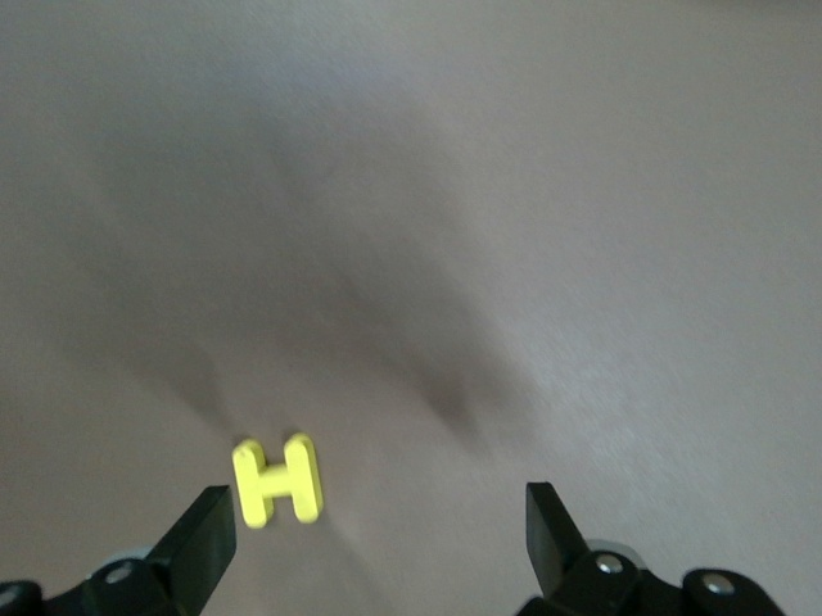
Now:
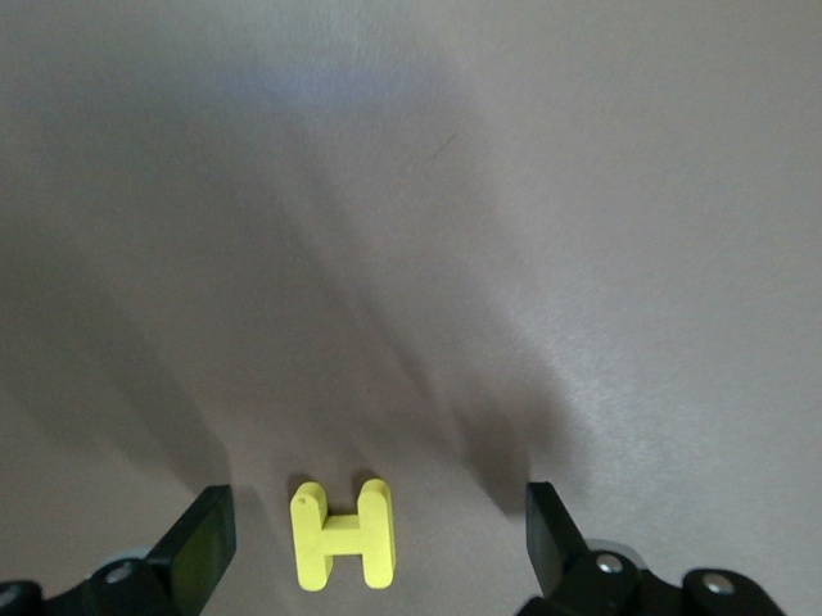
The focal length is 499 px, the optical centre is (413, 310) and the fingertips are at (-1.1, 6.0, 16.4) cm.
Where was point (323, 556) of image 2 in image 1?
[261, 497]
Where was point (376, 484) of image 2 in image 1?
[298, 439]
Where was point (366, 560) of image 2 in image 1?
[296, 499]
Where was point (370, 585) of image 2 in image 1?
[301, 520]
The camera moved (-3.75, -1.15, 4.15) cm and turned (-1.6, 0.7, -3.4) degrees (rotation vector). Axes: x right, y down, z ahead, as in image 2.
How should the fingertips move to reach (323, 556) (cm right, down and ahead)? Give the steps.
Same point in image 1: (261, 497)
Lens distortion: small
With the camera's turn undone = (261, 497) rotated by (1.6, -0.7, 3.4) degrees = (245, 473)
Shift in y = 473 − 556 = -83 px
Pixels from centre = 473 − 310 = 163 px
Depth = (focal length × move down − pixels from centre × move ahead) ÷ shift = (499 × (-1.15) − 163 × 4.15) ÷ (-83) = (-573.85 − 676.45) ÷ (-83) = -1250.3 ÷ (-83) = 15.1 cm
Right of the camera = (x − centre x) × depth ÷ focal length = (323 − 413) × 15.1 ÷ 499 = -2.7 cm
Down from the camera = (y − centre y) × depth ÷ focal length = (556 − 310) × 15.1 ÷ 499 = 7.4 cm
Offset = (right, down, depth) − fingertips = (-2.7, 7.4, 15.1) − (-1.1, 6.0, 16.4) = (-1.6, 1.4, -1.3) cm
Between the fingers? maybe
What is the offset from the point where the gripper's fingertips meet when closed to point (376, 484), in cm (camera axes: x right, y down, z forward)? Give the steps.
Same point in image 1: (298, 439)
Lens distortion: small
With the camera's turn undone = (298, 439) rotated by (1.6, -0.7, 3.4) degrees = (285, 417)
Shift in x = 285 − 376 = -91 px
Pixels from centre = 285 − 413 = -128 px
Depth = (focal length × move right − pixels from centre × move ahead) ÷ shift = (499 × (-3.75) − (-128) × 4.15) ÷ (-91) = (-1871.25 − (-531.2)) ÷ (-91) = -1340.05 ÷ (-91) = 14.7 cm
Right of the camera = (x − centre x) × depth ÷ focal length = (376 − 413) × 14.7 ÷ 499 = -1.1 cm
Down from the camera = (y − centre y) × depth ÷ focal length = (484 − 310) × 14.7 ÷ 499 = 5.1 cm
Offset = (right, down, depth) − fingertips = (-1.1, 5.1, 14.7) − (-1.1, 6.0, 16.4) = (0.0, -0.9, -1.7) cm
Between the fingers? yes
